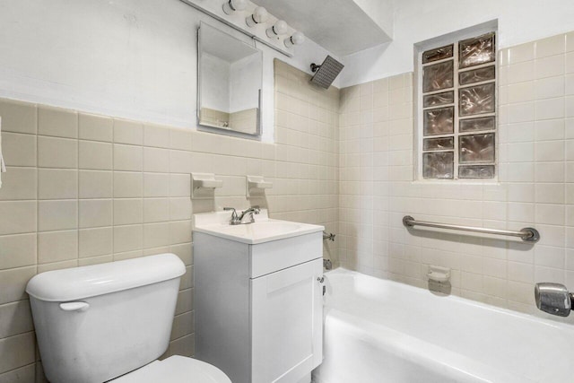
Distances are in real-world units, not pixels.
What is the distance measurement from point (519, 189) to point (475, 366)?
110 cm

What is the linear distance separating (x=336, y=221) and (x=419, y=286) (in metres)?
0.81

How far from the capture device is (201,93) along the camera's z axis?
1.50 m

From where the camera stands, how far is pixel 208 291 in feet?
4.50

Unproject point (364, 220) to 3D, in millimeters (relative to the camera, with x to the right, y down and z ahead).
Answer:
(653, 242, 2346)

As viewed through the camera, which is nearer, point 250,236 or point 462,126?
point 250,236

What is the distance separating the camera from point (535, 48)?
1602mm

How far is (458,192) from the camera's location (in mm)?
1887

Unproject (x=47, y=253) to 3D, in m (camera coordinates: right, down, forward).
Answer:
(-0.90, 0.23, 1.05)

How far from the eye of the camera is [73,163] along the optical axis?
43.2 inches

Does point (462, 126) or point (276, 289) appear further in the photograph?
point (462, 126)

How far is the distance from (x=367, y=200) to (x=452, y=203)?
625mm

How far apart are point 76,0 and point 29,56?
31 cm

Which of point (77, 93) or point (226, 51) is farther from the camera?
point (226, 51)

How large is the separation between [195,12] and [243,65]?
1.21ft

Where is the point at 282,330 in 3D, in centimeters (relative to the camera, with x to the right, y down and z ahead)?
(-2, 65, 129)

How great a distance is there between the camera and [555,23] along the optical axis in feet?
5.09

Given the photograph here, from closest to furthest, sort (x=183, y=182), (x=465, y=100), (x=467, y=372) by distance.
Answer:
1. (x=467, y=372)
2. (x=183, y=182)
3. (x=465, y=100)

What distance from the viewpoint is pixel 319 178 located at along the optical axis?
2303 mm

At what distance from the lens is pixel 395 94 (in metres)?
2.16

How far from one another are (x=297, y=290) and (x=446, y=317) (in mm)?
1142

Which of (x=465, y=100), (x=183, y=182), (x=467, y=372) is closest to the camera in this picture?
(x=467, y=372)

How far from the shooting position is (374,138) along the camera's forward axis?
2.29m
